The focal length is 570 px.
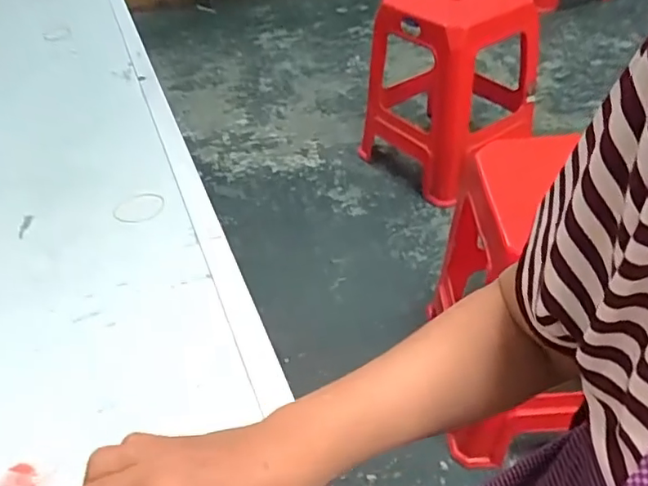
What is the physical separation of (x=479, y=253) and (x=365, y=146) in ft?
2.194

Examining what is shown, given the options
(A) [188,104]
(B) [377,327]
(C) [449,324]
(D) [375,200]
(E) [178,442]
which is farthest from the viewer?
(A) [188,104]

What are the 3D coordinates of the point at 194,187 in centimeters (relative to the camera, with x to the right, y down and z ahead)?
(-13.7, -5.9, 61.1)

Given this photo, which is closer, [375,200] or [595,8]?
[375,200]

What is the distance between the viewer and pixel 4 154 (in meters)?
0.731

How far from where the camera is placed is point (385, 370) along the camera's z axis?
360 mm

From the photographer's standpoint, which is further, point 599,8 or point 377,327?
point 599,8

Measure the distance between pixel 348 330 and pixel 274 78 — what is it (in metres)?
1.537

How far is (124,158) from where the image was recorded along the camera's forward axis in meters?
0.680

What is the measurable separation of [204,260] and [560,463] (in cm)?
33.7

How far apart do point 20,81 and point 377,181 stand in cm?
95.6

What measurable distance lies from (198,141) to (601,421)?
1.980 m

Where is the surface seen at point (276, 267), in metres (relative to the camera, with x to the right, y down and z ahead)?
(-0.121, 0.063, 1.468)

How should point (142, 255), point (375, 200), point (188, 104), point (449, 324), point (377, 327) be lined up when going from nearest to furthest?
point (449, 324)
point (142, 255)
point (377, 327)
point (375, 200)
point (188, 104)

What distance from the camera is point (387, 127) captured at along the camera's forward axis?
1.626 m

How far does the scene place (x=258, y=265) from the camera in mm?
1495

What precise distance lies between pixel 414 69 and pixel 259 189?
3.850 ft

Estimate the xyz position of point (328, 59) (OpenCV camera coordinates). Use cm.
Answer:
(1.9, -80.6, 252.6)

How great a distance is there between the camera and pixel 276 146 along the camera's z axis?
1981 millimetres

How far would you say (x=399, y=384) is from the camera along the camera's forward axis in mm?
352

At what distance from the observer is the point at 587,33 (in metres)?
2.455

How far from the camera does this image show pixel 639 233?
223 millimetres

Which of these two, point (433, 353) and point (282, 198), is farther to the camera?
point (282, 198)
